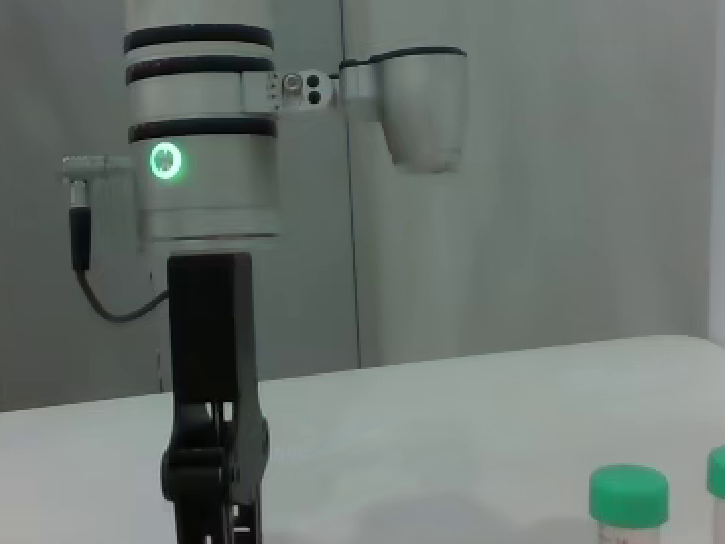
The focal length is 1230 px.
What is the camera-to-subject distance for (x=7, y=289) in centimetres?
208.8

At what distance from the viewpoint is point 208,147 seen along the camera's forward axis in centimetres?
44.1

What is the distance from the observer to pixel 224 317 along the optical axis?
1.476 feet

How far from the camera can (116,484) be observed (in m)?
0.68

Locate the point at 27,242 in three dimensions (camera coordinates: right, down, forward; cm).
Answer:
(-57.0, -5.0, 207.3)

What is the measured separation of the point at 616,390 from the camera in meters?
0.83

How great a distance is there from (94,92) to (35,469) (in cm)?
141.2

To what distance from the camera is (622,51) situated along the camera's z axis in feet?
3.96

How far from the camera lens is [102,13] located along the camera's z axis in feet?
6.57

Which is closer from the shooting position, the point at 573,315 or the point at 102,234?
the point at 573,315

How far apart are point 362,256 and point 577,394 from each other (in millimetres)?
1210

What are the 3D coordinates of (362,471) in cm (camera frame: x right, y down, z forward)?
(0.0, 11.3, 69.7)

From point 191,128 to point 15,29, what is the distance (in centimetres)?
168.8

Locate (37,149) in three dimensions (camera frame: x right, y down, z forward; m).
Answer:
(-0.545, -0.206, 2.044)

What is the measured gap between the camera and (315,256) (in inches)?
81.52

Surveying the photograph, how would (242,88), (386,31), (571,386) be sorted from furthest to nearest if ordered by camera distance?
(386,31) > (571,386) > (242,88)

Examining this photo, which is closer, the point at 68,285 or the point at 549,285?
the point at 549,285

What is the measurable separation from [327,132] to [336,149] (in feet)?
0.10

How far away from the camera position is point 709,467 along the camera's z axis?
37.0 cm

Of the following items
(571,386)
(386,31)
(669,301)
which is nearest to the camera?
(571,386)

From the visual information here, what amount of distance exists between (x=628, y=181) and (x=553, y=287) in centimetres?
20.4

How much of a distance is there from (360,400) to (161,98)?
0.41 meters

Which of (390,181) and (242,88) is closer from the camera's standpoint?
(242,88)
